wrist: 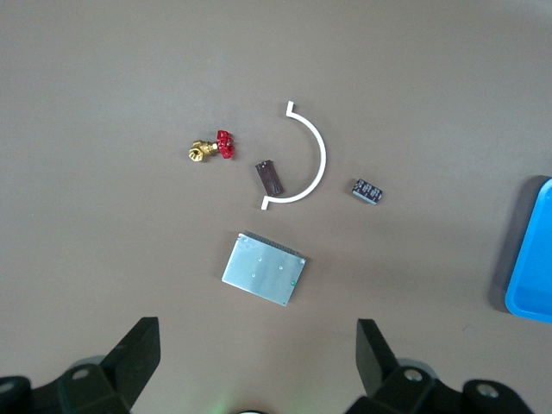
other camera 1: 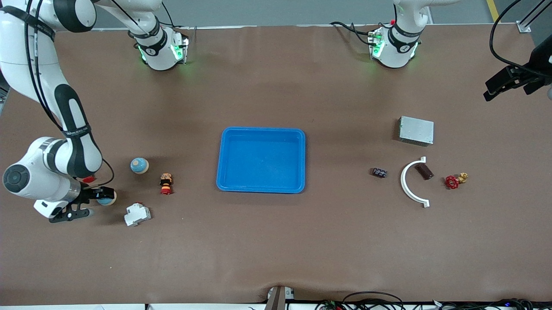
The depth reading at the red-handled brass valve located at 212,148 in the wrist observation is 59.4 cm.
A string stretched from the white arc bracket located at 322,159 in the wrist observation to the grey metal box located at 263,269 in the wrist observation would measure 22.6 cm.
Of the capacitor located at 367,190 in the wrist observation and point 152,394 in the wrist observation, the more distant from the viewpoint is point 152,394 in the wrist observation.
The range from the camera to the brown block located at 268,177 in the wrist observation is 60.5 cm.
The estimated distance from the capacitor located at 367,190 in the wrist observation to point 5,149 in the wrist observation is 69.3 cm.
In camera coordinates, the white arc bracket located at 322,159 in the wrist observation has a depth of 59.2 cm.
